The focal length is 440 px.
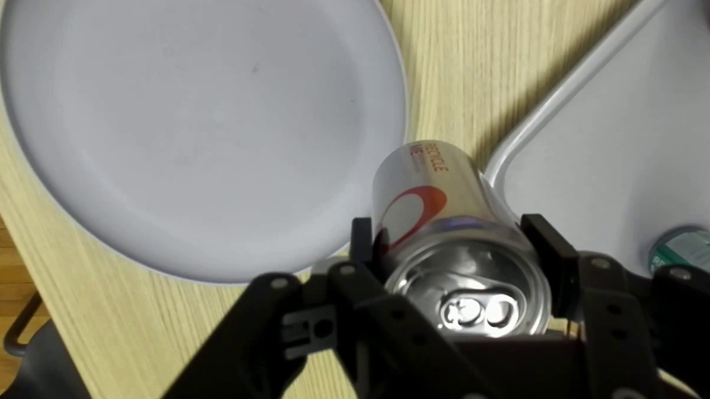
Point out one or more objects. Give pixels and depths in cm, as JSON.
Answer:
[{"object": "tray", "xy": [642, 121], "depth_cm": 29.7}, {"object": "can lid", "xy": [470, 291], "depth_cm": 13.6}]

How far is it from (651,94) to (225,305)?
361 mm

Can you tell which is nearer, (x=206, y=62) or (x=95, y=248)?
(x=206, y=62)

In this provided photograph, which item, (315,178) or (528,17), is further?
(315,178)

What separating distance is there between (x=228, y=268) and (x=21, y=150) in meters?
0.159

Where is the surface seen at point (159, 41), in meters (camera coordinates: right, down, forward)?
(-0.126, -0.102, 0.285)

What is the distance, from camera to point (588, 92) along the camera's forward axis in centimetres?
29.1

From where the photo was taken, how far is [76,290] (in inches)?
14.60

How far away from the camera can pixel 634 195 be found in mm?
320

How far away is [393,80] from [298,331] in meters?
0.209

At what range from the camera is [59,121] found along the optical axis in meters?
0.303

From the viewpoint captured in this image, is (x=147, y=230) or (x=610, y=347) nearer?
(x=610, y=347)

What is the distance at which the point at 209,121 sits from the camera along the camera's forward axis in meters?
0.306

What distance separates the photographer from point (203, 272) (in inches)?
13.67

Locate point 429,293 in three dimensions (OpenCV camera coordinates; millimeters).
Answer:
(24, 30, 138)

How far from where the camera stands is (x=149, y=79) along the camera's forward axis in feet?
0.967

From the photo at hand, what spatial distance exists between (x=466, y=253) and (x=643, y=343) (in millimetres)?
56

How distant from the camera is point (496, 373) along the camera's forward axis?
0.287 feet
